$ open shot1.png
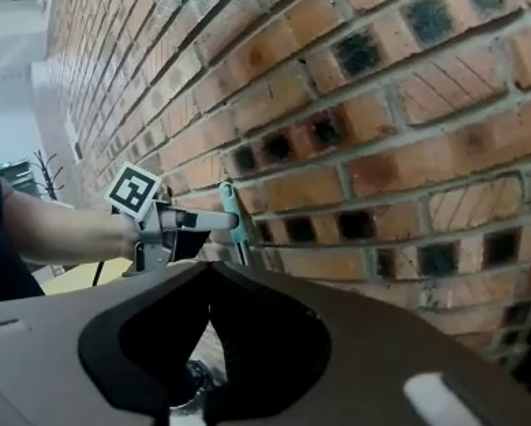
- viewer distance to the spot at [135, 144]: 44.7cm.
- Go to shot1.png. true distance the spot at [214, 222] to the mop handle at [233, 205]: 4.7cm.
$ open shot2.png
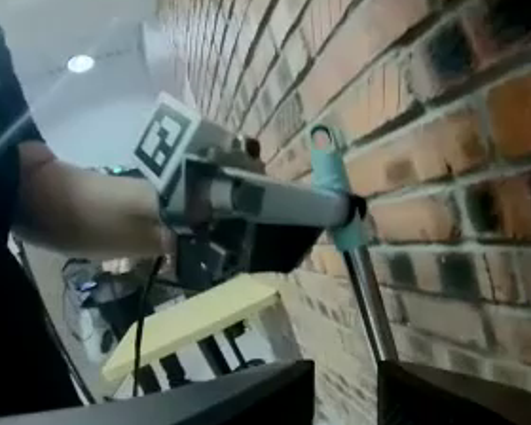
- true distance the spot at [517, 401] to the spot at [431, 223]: 20.4cm.
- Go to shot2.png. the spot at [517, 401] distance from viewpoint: 4.9cm.
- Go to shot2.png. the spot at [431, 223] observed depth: 23.0cm.
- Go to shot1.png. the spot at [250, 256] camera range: 39.6cm.
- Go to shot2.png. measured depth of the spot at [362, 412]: 62.4cm.
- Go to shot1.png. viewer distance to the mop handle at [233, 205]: 33.1cm.
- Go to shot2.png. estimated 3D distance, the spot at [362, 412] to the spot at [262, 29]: 88.1cm.
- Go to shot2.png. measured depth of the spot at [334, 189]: 19.7cm.
